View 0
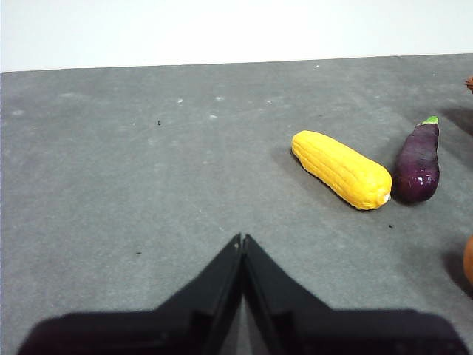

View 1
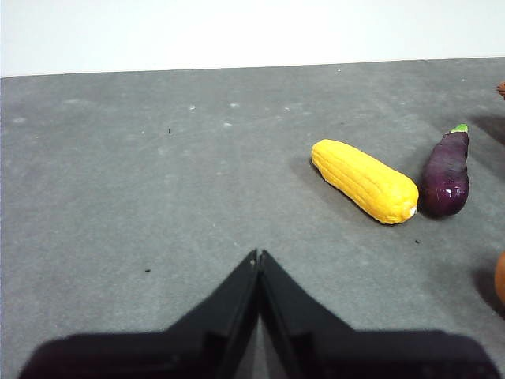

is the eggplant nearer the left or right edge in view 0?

right

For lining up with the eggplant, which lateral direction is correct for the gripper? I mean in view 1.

right

